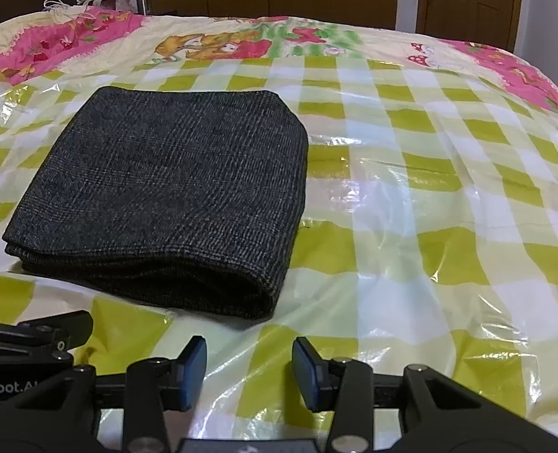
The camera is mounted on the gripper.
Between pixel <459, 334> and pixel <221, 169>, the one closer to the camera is pixel <459, 334>.
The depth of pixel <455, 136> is 39 centimetres.
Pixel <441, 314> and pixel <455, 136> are 28 centimetres apart.
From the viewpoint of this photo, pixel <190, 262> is 19 centimetres away.
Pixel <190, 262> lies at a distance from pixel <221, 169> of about 10 centimetres.
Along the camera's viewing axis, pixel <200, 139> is 29 centimetres out.
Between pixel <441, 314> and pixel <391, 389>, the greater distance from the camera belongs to pixel <441, 314>.
